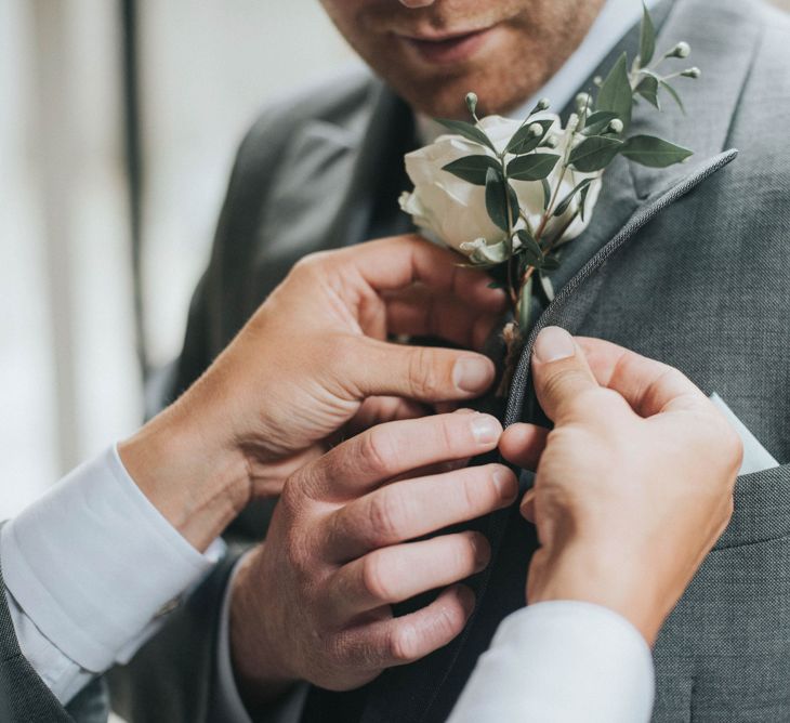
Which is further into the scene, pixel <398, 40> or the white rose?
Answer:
Pixel <398, 40>
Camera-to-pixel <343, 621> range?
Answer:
66.0 centimetres
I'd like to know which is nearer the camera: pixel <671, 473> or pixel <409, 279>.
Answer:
Pixel <671, 473>
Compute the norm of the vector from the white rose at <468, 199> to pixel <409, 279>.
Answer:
10.4 centimetres
